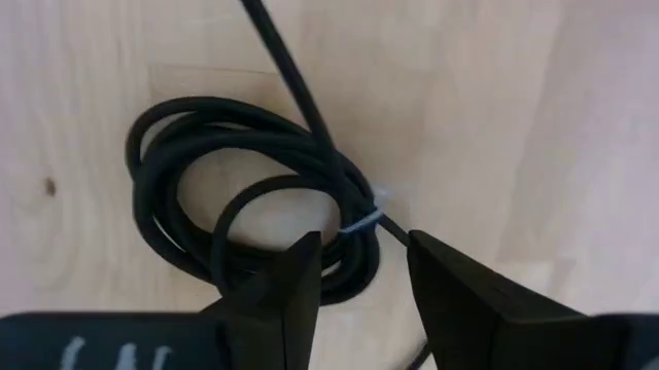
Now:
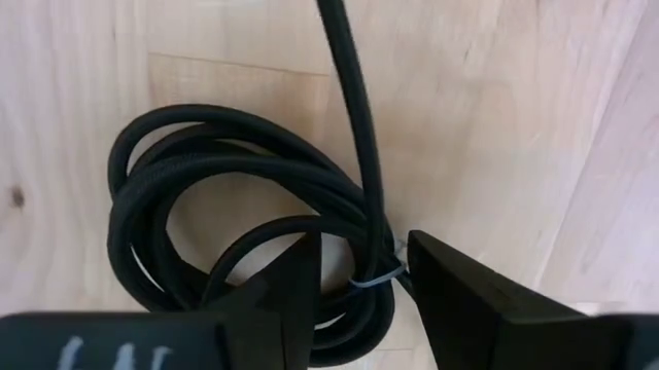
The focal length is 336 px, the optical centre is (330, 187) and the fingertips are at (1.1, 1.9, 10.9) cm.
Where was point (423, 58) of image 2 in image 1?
[376, 53]
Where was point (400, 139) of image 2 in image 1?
[364, 122]
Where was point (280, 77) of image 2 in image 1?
[257, 78]
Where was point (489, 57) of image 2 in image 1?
[434, 50]
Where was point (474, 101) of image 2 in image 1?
[425, 87]
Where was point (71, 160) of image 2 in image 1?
[91, 152]
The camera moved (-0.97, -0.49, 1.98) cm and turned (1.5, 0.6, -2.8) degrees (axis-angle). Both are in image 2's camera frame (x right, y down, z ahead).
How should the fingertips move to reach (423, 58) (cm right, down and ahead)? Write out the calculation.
Same point in image 1: (376, 53)
Lens distortion: small
Without the rotation = (376, 53) rotated by (-1.5, -0.6, 2.8) degrees = (378, 66)
Disparity in x = 378 − 423 = -45 px
Pixels from centre = 378 − 330 = 48 px
Depth = (focal length × move right − pixels from centre × move ahead) / disparity = (336 × (-0.97) − 48 × 1.98) / (-45) = (-325.92 − 95.04) / (-45) = -420.96 / (-45) = 9.4 cm
Right of the camera = (x − centre x) × depth / focal length = (423 − 330) × 9.4 / 336 = 2.6 cm
Down from the camera = (y − centre y) × depth / focal length = (58 − 187) × 9.4 / 336 = -3.6 cm
Offset = (right, down, depth) − fingertips = (2.6, -3.6, 9.4) − (1.1, 1.9, 10.9) = (1.5, -5.5, -1.5) cm
Between the fingers? no
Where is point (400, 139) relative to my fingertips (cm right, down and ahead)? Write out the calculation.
Same point in image 1: (364, 122)
Lens distortion: small
Without the rotation = (364, 122) rotated by (-1.5, -0.6, 2.8) degrees = (363, 133)
Disparity in x = 363 − 400 = -37 px
Pixels from centre = 363 − 330 = 33 px
Depth = (focal length × move right − pixels from centre × move ahead) / disparity = (336 × (-0.97) − 33 × 1.98) / (-37) = (-325.92 − 65.34) / (-37) = -391.26 / (-37) = 10.6 cm
Right of the camera = (x − centre x) × depth / focal length = (400 − 330) × 10.6 / 336 = 2.2 cm
Down from the camera = (y − centre y) × depth / focal length = (139 − 187) × 10.6 / 336 = -1.5 cm
Offset = (right, down, depth) − fingertips = (2.2, -1.5, 10.6) − (1.1, 1.9, 10.9) = (1.1, -3.4, -0.3) cm
Between the fingers? no
